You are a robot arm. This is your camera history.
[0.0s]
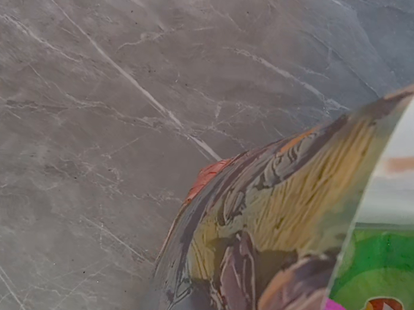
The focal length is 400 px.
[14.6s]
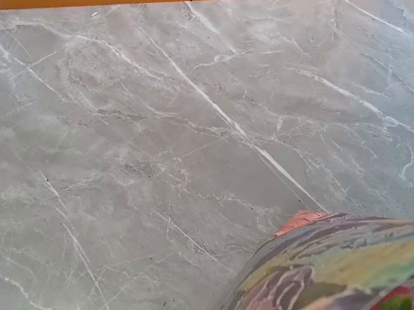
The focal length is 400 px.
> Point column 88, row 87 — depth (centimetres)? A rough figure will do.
53 cm
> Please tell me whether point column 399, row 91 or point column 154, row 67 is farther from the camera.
point column 154, row 67
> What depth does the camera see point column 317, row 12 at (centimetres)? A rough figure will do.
54 cm
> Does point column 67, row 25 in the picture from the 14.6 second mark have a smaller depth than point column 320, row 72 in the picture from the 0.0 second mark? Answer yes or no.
no
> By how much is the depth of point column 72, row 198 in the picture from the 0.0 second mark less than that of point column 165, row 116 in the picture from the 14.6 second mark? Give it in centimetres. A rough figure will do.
9 cm
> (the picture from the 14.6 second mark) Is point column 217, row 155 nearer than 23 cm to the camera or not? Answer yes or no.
no
